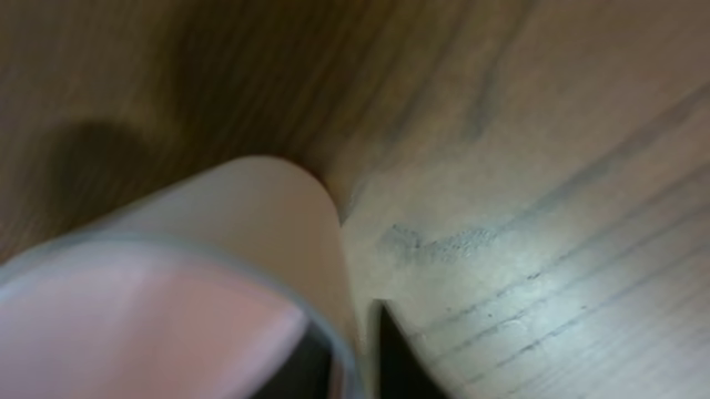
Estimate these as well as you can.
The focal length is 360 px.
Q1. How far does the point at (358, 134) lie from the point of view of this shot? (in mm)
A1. 135 mm or so.

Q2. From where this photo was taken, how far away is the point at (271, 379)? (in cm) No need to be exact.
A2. 6 cm, roughly.

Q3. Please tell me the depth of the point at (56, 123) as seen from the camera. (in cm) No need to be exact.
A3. I'd say 15 cm.

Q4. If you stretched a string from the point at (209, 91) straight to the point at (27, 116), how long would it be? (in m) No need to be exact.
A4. Roughly 0.08 m in a straight line.

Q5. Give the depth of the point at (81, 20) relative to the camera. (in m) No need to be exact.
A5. Around 0.13 m.

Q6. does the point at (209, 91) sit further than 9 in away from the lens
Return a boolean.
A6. False

